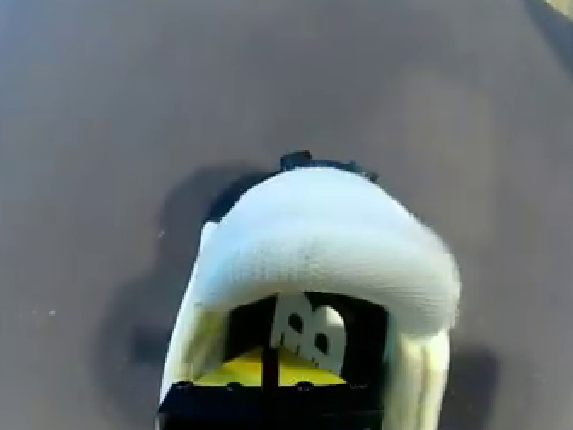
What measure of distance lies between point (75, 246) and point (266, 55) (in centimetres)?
14.2

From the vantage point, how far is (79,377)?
156mm

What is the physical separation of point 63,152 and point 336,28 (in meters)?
0.167

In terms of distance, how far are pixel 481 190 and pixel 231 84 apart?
14.6 centimetres

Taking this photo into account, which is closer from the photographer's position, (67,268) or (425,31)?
(67,268)

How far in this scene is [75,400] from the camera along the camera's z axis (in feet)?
0.505

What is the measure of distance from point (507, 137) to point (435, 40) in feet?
0.236

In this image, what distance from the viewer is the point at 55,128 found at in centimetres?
16.9

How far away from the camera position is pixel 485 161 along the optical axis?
0.178 m

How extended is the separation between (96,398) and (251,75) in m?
0.191

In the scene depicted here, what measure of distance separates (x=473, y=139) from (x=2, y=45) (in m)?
0.313

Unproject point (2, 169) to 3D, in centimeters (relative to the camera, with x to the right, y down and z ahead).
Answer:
(-16.9, -2.6, 16.5)

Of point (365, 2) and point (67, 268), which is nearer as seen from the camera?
point (67, 268)

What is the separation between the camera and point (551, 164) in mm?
181

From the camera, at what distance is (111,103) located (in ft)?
0.565

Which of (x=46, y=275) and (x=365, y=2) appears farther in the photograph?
(x=365, y=2)

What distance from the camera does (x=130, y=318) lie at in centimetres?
16.1

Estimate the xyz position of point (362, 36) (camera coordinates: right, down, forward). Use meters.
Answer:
(0.044, -0.100, 0.183)

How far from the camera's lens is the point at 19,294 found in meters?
0.158

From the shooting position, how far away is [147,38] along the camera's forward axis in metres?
0.177

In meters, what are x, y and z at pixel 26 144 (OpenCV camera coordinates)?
(-0.151, -0.041, 0.167)
